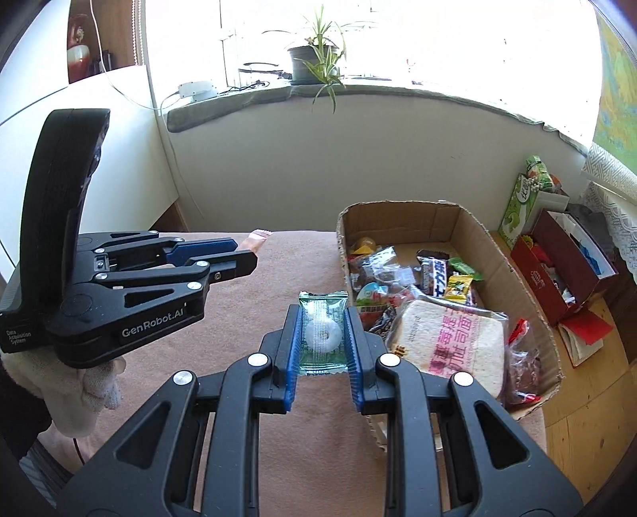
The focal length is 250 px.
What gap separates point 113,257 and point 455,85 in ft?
5.152

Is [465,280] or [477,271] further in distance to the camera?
[477,271]

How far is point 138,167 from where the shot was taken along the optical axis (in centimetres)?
56.4

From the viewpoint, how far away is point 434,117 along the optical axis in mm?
536

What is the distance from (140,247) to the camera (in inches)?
5.23

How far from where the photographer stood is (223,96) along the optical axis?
1.816 ft

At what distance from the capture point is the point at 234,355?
217 millimetres

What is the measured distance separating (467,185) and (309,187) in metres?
0.497

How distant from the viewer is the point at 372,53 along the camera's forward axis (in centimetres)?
95.7

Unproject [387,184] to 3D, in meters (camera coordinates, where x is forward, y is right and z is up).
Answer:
(0.683, 0.198, 0.196)

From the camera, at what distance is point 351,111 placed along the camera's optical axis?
557 mm

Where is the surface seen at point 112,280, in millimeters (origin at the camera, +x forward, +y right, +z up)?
(87, -101, -14)

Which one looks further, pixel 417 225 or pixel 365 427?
pixel 417 225

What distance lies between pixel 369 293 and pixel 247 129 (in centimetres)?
60.0

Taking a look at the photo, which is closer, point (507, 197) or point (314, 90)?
point (314, 90)

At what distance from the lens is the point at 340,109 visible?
0.558 metres

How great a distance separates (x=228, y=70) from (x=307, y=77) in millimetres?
882

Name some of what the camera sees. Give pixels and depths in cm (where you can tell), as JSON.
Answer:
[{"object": "bread", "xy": [450, 342], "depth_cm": 16.7}, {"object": "clear green packet", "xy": [321, 332]}, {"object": "dark red box", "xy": [565, 259]}]
